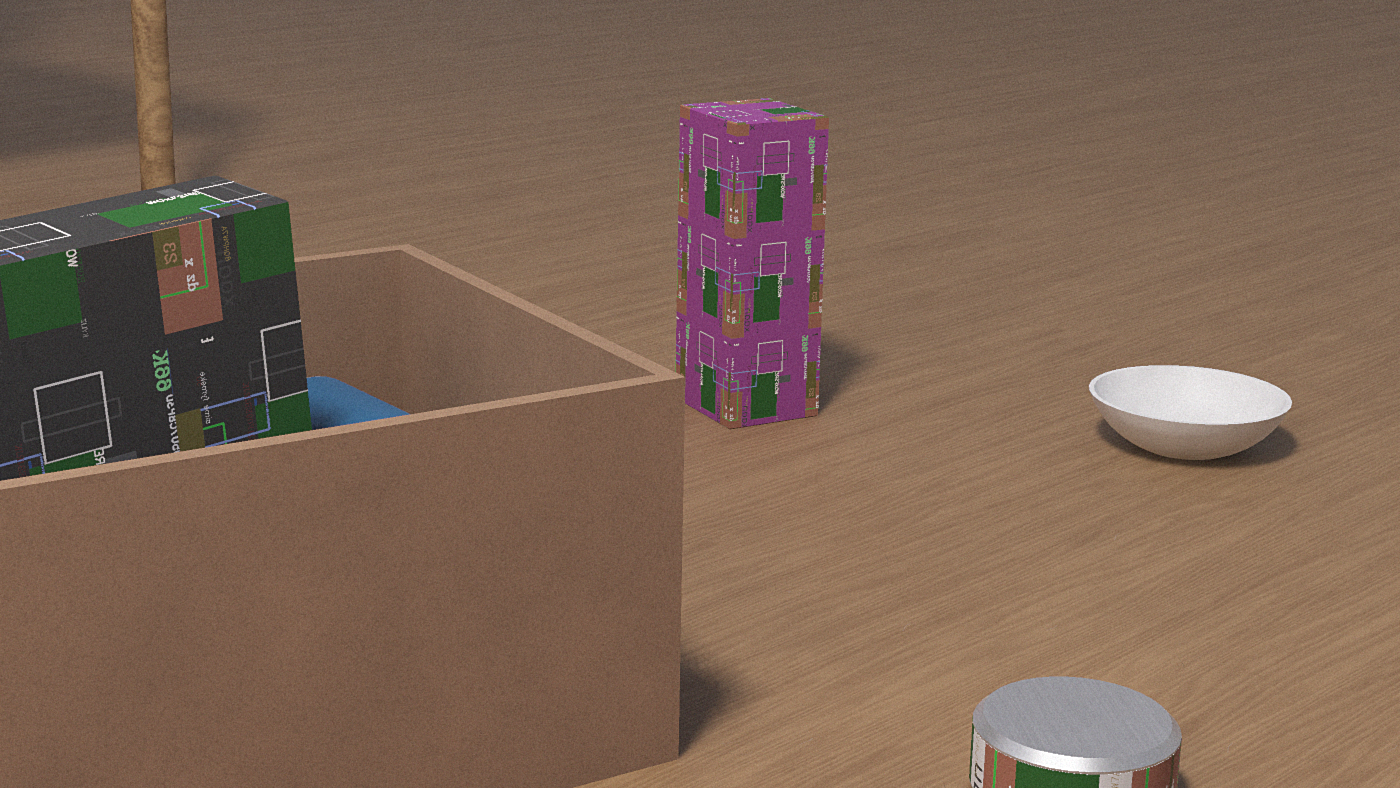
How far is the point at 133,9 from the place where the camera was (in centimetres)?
177.8

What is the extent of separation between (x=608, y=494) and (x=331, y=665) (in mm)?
130

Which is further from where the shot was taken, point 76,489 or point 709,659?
point 709,659

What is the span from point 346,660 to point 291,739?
3.6cm

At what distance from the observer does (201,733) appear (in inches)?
31.99

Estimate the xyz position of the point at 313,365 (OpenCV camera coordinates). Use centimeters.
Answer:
(-18.9, -1.4, 107.7)

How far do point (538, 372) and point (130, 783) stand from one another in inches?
10.58

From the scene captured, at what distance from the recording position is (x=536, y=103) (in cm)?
247.8

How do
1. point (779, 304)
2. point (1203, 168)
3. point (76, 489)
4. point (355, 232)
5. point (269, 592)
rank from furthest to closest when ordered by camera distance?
point (1203, 168) → point (355, 232) → point (779, 304) → point (269, 592) → point (76, 489)

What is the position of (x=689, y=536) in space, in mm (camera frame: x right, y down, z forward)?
(-6, 77, 1191)

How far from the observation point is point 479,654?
870 mm

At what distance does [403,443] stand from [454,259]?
961mm

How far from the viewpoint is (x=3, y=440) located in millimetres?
856

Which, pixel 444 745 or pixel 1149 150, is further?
pixel 1149 150

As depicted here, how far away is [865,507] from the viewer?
1.240 meters

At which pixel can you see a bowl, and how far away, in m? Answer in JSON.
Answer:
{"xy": [1189, 404], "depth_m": 1.394}

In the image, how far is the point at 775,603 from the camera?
3.623 feet

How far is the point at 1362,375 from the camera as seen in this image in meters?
1.510
